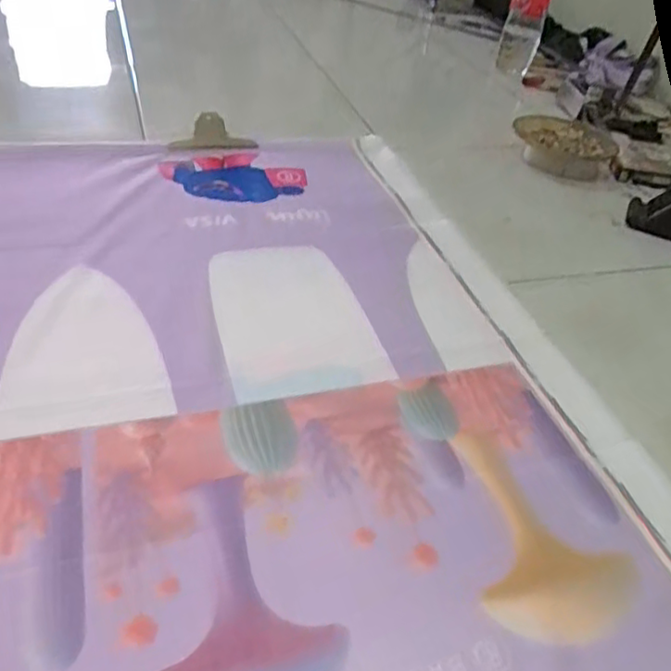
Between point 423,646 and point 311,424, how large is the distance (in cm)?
21.0

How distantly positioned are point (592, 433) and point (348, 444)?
23.9 centimetres

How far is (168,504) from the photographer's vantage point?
0.511 metres

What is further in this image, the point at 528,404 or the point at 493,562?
the point at 528,404

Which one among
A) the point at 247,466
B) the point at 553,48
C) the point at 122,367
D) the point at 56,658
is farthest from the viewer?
the point at 553,48

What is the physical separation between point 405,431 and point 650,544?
0.220 m

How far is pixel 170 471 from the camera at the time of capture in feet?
1.740

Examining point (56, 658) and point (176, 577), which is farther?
point (176, 577)

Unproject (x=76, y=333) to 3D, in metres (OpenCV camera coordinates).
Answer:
(-0.264, -0.002, 0.649)

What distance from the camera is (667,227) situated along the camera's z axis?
3.048 ft

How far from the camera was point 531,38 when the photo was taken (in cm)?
140.0

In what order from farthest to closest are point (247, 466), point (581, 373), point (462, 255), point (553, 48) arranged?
point (553, 48) > point (462, 255) > point (581, 373) > point (247, 466)

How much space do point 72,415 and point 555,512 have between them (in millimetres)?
424

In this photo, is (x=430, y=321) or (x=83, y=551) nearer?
(x=83, y=551)

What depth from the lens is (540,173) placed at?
1053 mm

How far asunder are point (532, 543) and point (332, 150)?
0.726 metres

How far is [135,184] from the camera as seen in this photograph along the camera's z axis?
0.885 metres

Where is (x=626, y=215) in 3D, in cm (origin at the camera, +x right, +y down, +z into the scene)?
(43.6, -18.0, 95.6)

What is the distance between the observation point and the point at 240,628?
441mm

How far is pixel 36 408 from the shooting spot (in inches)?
22.29

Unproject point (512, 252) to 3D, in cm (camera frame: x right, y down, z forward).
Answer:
(25.9, -12.2, 93.4)

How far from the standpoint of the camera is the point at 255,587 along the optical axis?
1.530 ft

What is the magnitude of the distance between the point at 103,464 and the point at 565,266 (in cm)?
68.8
